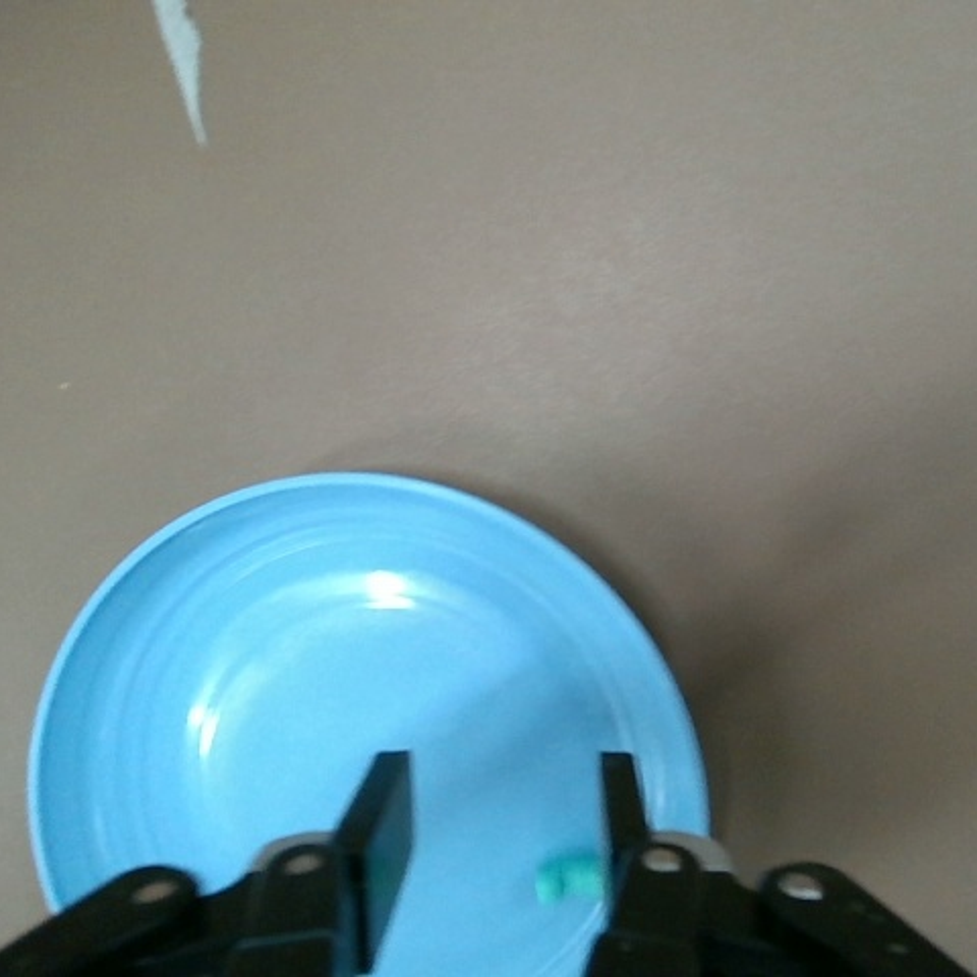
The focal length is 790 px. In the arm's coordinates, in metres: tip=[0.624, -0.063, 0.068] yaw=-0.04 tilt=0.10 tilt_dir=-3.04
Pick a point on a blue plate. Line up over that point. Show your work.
Blue plate: pixel (198, 672)
Where the gripper would land: (539, 684)
Error right in the picture ≈ -0.106 m
Error up in the picture ≈ 0.003 m
Picture right, in the arm's axes = (cos(yaw), sin(yaw)) = (cos(-0.04), sin(-0.04)) = (0.999, -0.040)
Picture up, in the arm's axes = (-sin(yaw), cos(yaw)) = (0.040, 0.999)
Move = error right * picture right + error up * picture up = -0.106 * (0.999, -0.040) + 0.003 * (0.040, 0.999) = (-0.106, 0.007) m
New position = tip + move = (0.624, -0.063) + (-0.106, 0.007) = (0.518, -0.056) m
Length of the move = sqrt((-0.106)^2 + 0.007^2) = 0.106 m
Lined up to begin with (within 0.02 m)? 0.106 >= 0.02, so no
